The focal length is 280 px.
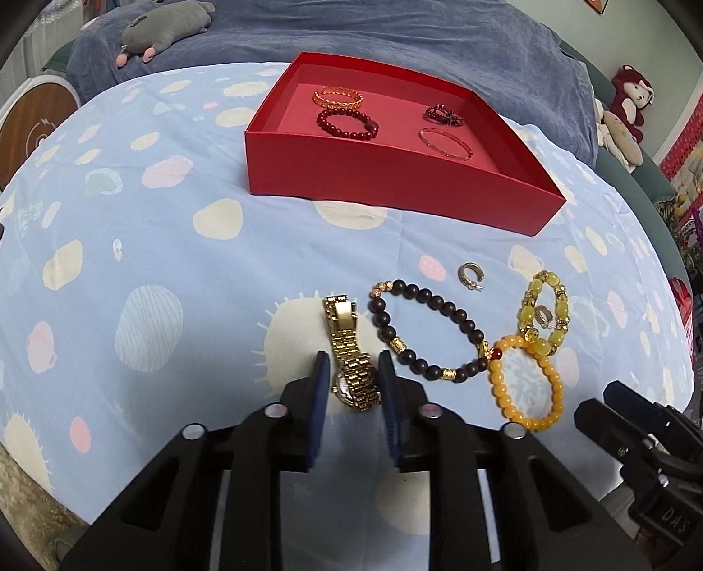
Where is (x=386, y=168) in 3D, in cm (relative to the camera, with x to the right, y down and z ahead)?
(2.1, -7.0, 15.6)

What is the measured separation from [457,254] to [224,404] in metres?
0.164

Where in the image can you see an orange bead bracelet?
[527, 383]

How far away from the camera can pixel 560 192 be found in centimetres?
17.3

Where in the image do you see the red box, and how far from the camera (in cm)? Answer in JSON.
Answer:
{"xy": [397, 173], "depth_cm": 15.9}

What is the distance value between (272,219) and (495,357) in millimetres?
156

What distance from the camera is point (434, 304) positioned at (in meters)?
0.151

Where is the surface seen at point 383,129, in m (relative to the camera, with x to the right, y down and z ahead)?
(0.032, -0.161, 0.252)

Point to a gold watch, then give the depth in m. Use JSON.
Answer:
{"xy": [349, 354], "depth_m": 0.128}

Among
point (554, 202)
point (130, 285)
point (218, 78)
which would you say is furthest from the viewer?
point (218, 78)

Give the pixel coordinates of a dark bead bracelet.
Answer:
(426, 331)

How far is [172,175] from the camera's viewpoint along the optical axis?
171 millimetres

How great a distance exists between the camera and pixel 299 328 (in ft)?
0.436

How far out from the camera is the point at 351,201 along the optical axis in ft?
0.592

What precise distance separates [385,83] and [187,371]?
0.374 metres

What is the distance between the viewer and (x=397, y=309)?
0.149m

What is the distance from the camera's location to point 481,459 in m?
0.063

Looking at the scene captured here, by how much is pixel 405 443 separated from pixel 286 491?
2.59 inches

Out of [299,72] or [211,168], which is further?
[299,72]

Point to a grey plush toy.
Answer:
[167,29]

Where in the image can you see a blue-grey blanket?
(397, 34)

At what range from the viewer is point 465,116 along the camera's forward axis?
12.45 inches

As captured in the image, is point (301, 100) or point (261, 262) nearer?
point (261, 262)
